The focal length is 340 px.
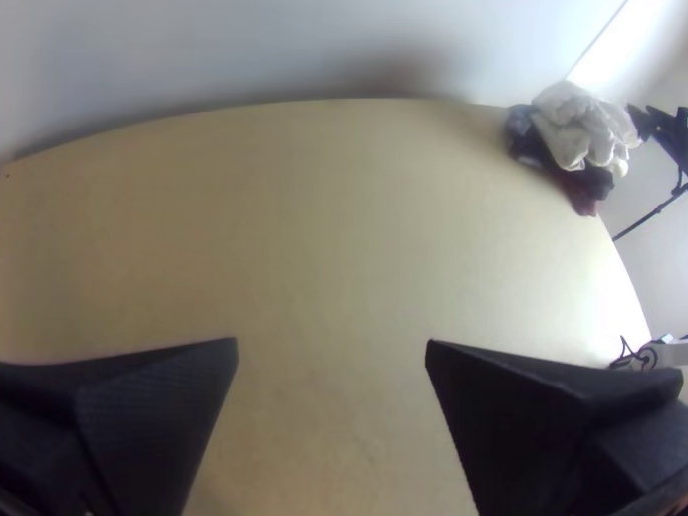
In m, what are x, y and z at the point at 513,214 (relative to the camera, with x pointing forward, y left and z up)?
(0.576, -0.312, 0.080)

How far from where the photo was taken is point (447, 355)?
0.095 m

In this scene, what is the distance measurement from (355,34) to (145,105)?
42.4cm

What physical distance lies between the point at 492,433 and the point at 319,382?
1.015 ft

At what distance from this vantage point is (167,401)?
0.065m

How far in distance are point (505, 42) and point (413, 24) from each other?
0.308 metres

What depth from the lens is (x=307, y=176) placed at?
47.1 centimetres

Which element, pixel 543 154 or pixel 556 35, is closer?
pixel 543 154

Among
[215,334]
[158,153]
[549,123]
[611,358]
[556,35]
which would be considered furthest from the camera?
[556,35]

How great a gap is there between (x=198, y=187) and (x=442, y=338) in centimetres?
37.3

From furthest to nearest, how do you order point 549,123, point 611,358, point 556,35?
point 556,35
point 549,123
point 611,358

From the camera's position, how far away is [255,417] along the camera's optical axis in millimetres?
321

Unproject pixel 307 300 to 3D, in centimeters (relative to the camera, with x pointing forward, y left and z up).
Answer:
(39.4, 4.2, -4.9)

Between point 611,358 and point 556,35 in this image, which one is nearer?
point 611,358

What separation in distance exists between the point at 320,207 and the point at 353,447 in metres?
0.302

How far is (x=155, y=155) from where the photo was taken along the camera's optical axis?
41.5 centimetres

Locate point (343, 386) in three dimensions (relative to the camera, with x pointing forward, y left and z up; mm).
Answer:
(364, 0, -142)

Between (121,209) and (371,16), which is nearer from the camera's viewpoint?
(121,209)

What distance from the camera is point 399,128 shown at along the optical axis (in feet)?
1.906

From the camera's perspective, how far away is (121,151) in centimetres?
40.2

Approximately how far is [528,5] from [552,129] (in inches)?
13.82

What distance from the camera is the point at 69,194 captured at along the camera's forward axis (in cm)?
35.1

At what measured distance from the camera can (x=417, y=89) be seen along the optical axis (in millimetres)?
784
